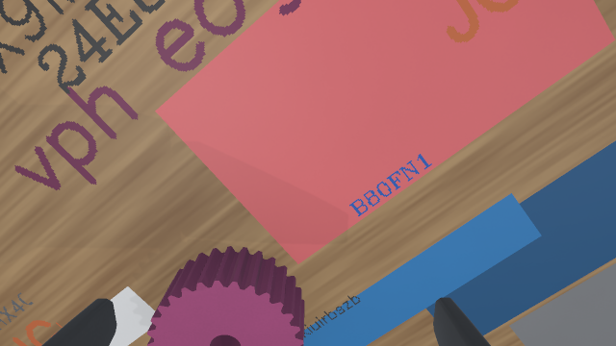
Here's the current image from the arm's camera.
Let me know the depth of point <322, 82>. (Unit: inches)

It's roughly 5.7 in from the lens.

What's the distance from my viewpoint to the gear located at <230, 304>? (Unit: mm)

It's 146 mm away.

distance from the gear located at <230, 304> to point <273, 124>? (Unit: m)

About 0.065 m, straight-line.

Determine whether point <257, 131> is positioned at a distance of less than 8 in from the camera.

yep

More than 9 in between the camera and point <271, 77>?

nope

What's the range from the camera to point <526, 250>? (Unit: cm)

16.5 cm from the camera.

